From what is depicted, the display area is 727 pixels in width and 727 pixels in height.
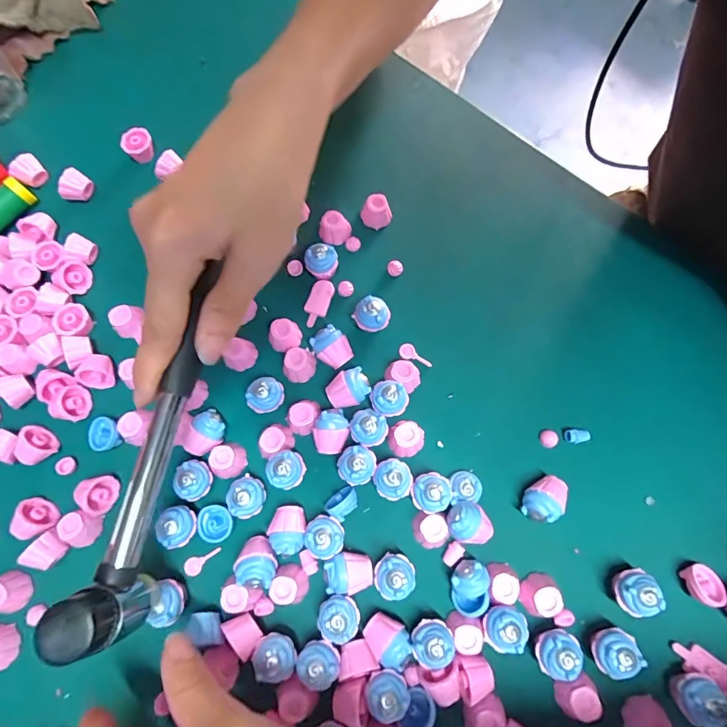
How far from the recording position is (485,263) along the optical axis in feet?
0.981

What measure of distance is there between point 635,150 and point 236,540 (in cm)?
141.2

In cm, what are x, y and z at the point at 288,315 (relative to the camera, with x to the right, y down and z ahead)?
(-4.7, -3.0, 28.2)

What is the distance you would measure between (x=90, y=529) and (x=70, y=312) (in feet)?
0.424

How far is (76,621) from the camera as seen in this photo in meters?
0.162

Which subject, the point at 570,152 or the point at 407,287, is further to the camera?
the point at 570,152

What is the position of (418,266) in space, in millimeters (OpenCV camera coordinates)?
(36, -63, 294)

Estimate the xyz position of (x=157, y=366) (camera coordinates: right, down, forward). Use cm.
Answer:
(-9.4, 0.2, 20.6)

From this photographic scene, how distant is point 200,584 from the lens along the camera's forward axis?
240 millimetres

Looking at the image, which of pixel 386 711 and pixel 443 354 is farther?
pixel 443 354

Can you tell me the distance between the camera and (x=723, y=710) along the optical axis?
0.198m

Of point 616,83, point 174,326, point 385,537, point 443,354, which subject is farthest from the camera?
point 616,83

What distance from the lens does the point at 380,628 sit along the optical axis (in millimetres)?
220

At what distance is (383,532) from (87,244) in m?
0.258

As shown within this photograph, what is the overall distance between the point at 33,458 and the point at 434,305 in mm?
250

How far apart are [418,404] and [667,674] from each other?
18.0 cm

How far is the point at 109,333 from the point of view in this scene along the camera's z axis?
0.290 metres

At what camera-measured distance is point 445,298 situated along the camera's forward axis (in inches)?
11.41

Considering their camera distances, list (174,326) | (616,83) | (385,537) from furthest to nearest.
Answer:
(616,83) → (385,537) → (174,326)

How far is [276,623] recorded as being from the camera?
234 millimetres

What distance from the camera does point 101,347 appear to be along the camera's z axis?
0.285 metres

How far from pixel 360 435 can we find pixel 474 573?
8.9 centimetres

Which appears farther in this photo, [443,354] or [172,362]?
[443,354]
